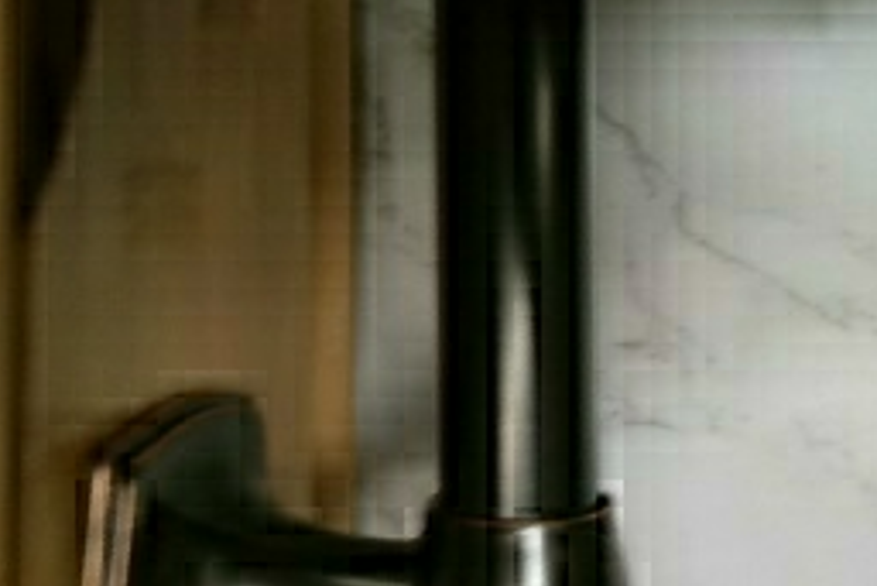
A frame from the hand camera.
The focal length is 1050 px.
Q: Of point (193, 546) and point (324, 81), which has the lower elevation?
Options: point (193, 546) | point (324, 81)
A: point (324, 81)
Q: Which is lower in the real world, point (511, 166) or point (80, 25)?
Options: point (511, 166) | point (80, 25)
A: point (511, 166)
